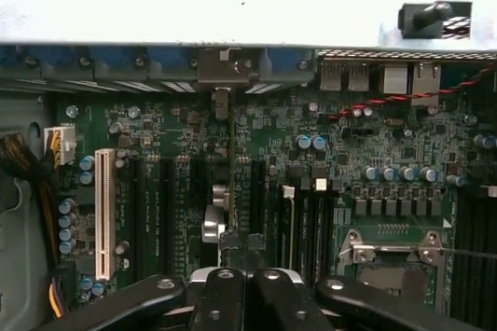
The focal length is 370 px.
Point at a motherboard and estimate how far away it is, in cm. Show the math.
Position in the image: (316, 180)
Endpoints: (59, 181), (474, 191)
Size in pixels = √((474 - 59)² + (191 - 181)²) = 415 px
Actual size ≈ 28.4 cm
Distance from the camera = focal length × actual size / size in pixels = 370 × 28.4 / 415 = 25.3 cm
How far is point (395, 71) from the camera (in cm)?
22.0
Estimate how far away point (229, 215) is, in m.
0.195
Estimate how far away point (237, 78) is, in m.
0.138
